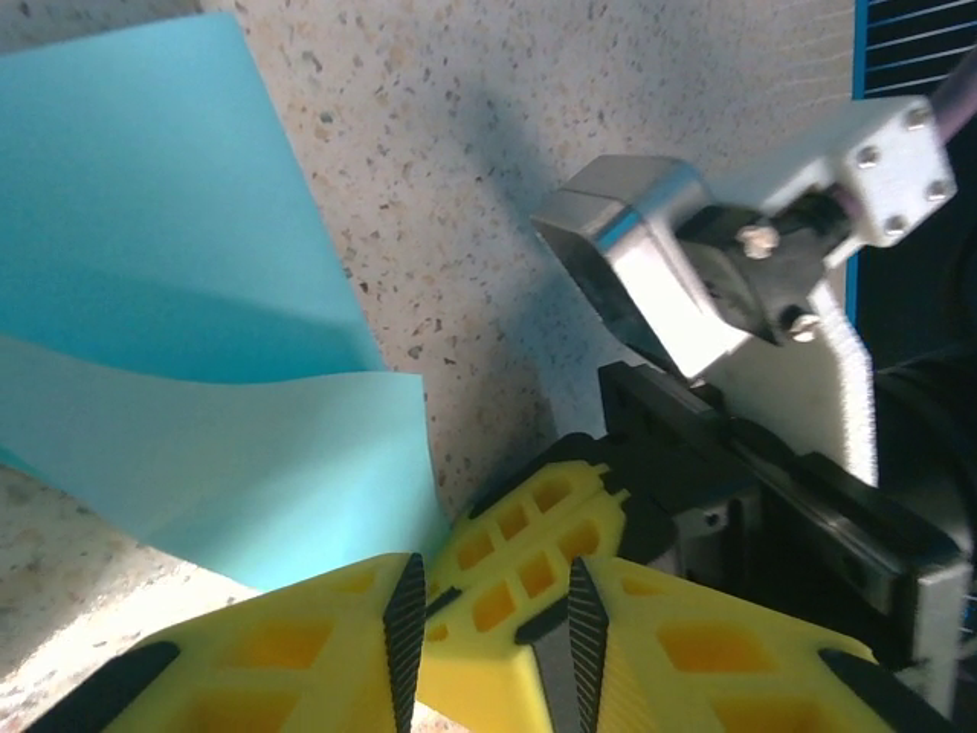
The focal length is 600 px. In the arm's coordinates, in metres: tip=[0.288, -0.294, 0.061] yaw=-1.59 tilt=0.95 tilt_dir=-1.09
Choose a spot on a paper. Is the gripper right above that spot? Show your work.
Paper: pixel (185, 329)
Spot straight below the gripper: (319, 518)
Error right in the image ≈ -0.025 m
Error up in the image ≈ 0.041 m
Image right, in the arm's axes = (cos(yaw), sin(yaw)) = (cos(-1.59), sin(-1.59)) = (-0.019, -1.000)
Image up, in the arm's axes = (-sin(yaw), cos(yaw)) = (1.000, -0.019)
Move = error right × image right + error up × image up = -0.025 × (-0.019, -1.000) + 0.041 × (1.000, -0.019) = (0.041, 0.024) m
New position = tip + move = (0.288, -0.294) + (0.041, 0.024) = (0.329, -0.270) m
Distance to move = √(0.041² + 0.024²) = 0.048 m
Lined up (within 0.02 m)? 0.048 ≥ 0.02, so no
